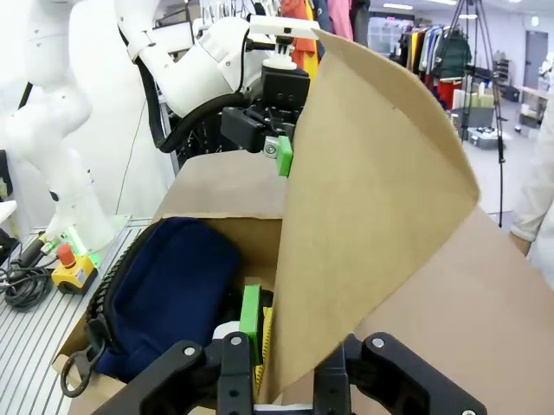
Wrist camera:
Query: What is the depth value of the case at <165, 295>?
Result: 0.282 m
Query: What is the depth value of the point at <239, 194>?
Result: 0.596 m
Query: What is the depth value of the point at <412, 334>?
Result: 0.292 m
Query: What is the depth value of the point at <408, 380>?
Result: 0.080 m
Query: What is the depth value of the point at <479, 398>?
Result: 0.210 m
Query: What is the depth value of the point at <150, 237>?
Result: 0.296 m
